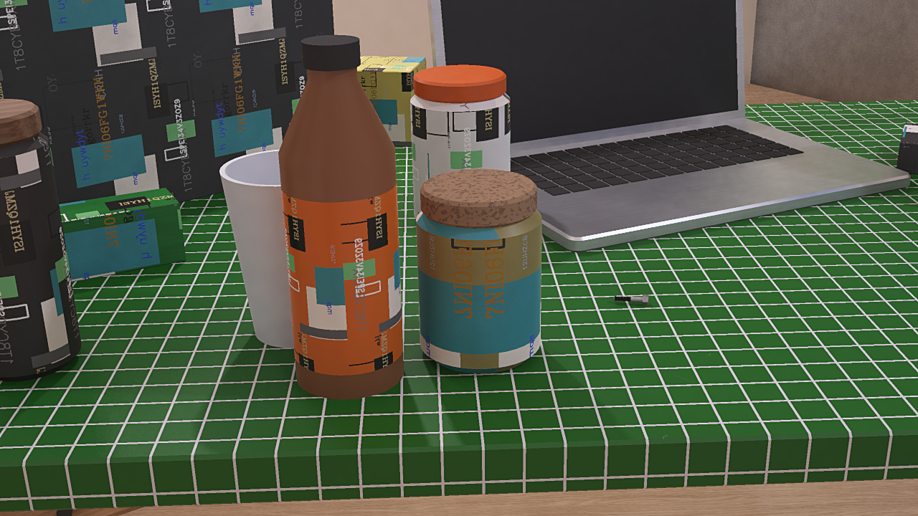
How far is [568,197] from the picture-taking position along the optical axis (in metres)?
0.883

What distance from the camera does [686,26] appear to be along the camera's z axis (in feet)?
3.491

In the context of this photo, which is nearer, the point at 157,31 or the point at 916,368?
the point at 916,368

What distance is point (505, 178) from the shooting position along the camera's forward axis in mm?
626

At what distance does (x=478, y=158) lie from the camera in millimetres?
815

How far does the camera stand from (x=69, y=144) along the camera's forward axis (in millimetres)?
845

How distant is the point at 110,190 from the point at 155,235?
0.123 meters

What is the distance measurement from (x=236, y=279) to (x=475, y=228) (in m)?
0.242

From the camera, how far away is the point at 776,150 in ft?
3.264

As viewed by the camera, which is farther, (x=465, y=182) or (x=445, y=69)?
(x=445, y=69)

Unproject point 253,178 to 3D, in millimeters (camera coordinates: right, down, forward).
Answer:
(-128, -49, 674)

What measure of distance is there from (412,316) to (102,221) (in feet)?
0.774

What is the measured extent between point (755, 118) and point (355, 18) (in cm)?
291.3

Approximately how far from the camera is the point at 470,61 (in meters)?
0.973

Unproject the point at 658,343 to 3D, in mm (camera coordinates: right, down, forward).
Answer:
(121, 52, 658)

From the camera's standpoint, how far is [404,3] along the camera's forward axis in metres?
3.987

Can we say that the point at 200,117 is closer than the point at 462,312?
No
